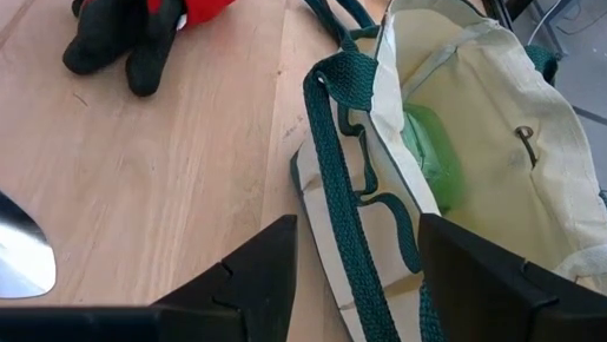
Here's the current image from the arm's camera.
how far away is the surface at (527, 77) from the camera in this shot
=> Around 0.212 metres
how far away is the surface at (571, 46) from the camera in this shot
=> Around 2.609 metres
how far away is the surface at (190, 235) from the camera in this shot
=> Around 0.242 metres
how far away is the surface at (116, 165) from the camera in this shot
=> Around 0.247 metres
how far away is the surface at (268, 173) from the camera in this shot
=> Around 0.283 metres
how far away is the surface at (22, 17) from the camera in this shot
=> Around 0.276 metres
